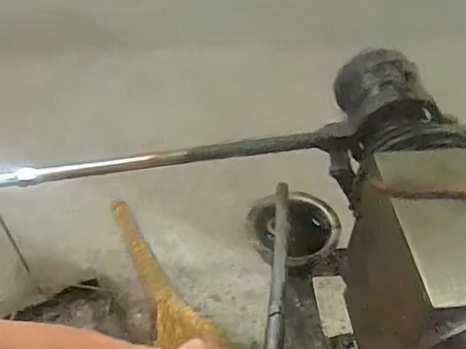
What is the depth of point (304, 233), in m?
0.745
